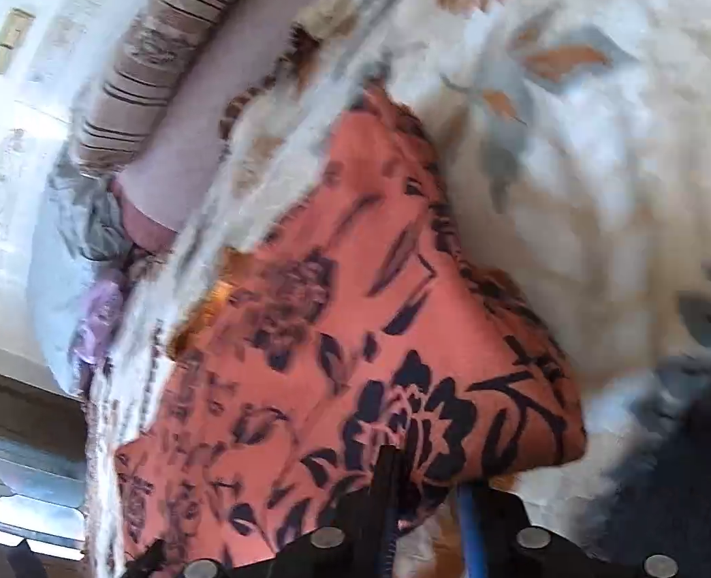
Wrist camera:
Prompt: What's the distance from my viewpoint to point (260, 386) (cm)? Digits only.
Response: 22.6

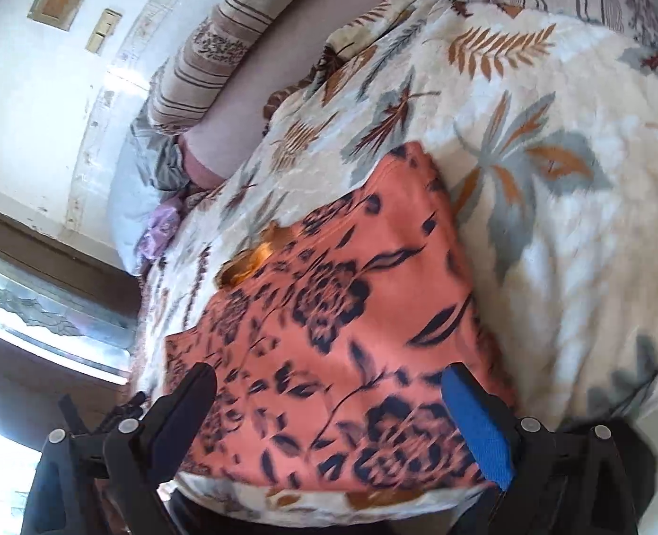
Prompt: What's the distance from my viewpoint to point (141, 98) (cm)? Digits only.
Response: 74.0

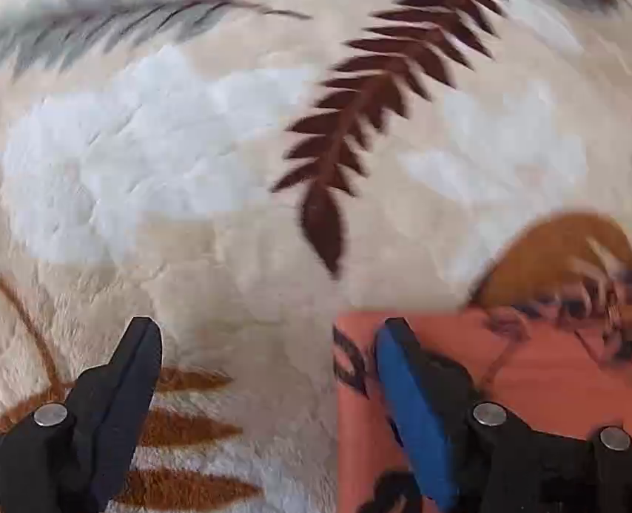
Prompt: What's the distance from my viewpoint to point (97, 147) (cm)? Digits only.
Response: 15.6

